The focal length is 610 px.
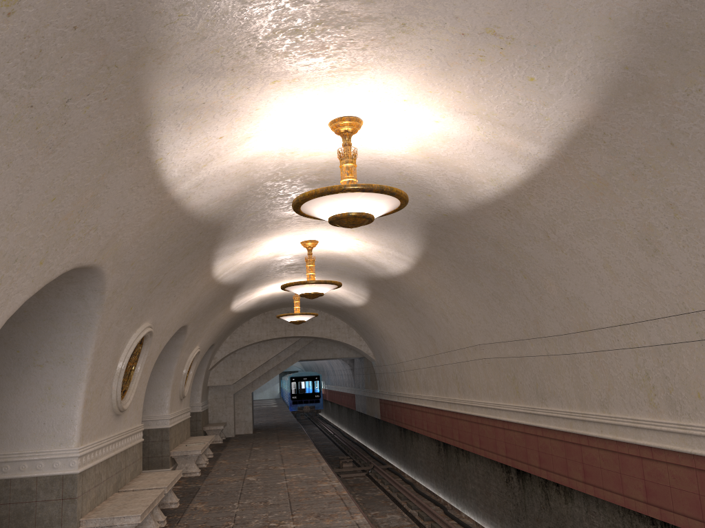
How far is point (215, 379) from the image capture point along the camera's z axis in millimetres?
19565

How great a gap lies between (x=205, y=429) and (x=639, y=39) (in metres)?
17.0

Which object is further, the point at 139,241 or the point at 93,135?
the point at 139,241

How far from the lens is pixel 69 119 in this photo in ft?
11.1

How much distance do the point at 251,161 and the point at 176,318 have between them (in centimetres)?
484

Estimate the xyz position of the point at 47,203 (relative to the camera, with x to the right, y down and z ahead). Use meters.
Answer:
(-1.92, -0.38, 3.84)

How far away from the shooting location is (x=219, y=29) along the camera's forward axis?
351 cm

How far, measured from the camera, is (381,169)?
6.59 meters

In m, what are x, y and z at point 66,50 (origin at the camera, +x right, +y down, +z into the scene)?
(-1.36, -1.02, 2.91)

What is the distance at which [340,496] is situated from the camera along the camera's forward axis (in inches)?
366

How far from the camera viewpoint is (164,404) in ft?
39.9

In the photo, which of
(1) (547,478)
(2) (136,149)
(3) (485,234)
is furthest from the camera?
(1) (547,478)

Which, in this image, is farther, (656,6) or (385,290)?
(385,290)

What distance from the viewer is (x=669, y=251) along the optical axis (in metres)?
4.90

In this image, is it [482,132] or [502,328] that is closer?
[482,132]

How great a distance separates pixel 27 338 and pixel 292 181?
3.16m

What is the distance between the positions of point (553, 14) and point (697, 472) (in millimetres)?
4065

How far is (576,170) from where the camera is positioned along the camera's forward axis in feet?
16.6

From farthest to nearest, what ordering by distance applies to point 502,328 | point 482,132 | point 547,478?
1. point 502,328
2. point 547,478
3. point 482,132

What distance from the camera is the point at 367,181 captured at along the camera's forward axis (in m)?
7.01

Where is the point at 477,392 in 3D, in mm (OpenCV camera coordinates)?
(2174, 2234, 10622)

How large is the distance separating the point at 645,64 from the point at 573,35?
0.47m

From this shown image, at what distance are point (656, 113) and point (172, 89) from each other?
10.3 ft
